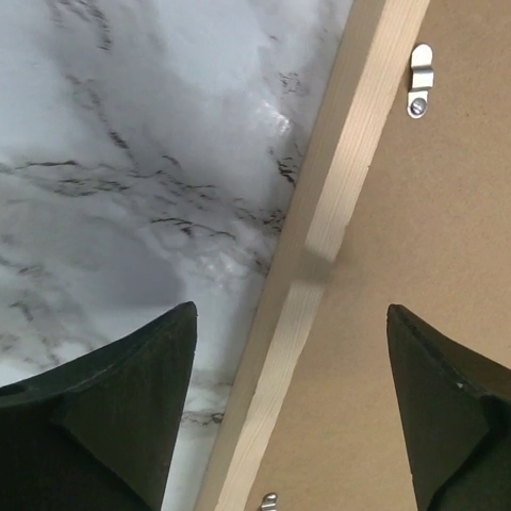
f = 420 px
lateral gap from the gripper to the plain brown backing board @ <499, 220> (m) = right by 0.098
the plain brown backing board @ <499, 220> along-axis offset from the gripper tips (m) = 0.062
